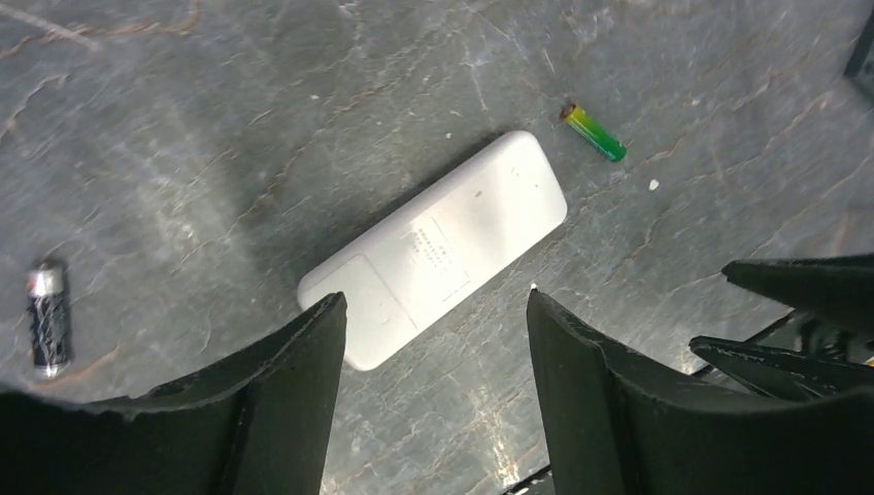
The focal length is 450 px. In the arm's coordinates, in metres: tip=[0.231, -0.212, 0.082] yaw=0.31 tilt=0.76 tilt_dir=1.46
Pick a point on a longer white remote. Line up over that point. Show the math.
Longer white remote: at (416, 263)
Going straight down, the gripper lands at: (395, 270)
Gap right in the picture ≈ 0.010 m
Gap up in the picture ≈ 0.002 m
Picture right, in the arm's axes = (cos(yaw), sin(yaw)) = (cos(0.31), sin(0.31)) = (0.952, 0.305)
Picture up, in the arm's axes = (-sin(yaw), cos(yaw)) = (-0.305, 0.952)
Move = gap right × picture right + gap up × picture up = 0.010 × (0.952, 0.305) + 0.002 × (-0.305, 0.952) = (0.009, 0.005) m
Goal = tip + move = (0.231, -0.212) + (0.009, 0.005) = (0.240, -0.207) m
Distance to move = √(0.009² + 0.005²) = 0.010 m
Lined up already (within 0.02 m)? 0.010 < 0.02, so yes
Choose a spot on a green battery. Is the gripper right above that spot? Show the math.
Green battery: at (577, 119)
Going straight down, the gripper lands at: (395, 270)
Gap right in the picture ≈ 0.100 m
Gap up in the picture ≈ 0.069 m
Picture right, in the arm's axes = (cos(yaw), sin(yaw)) = (cos(0.31), sin(0.31)) = (0.952, 0.305)
Picture up, in the arm's axes = (-sin(yaw), cos(yaw)) = (-0.305, 0.952)
Move = gap right × picture right + gap up × picture up = 0.100 × (0.952, 0.305) + 0.069 × (-0.305, 0.952) = (0.074, 0.096) m
Goal = tip + move = (0.231, -0.212) + (0.074, 0.096) = (0.305, -0.116) m
Distance to move = √(0.074² + 0.096²) = 0.121 m
Lined up (within 0.02 m)? 0.121 ≥ 0.02, so no
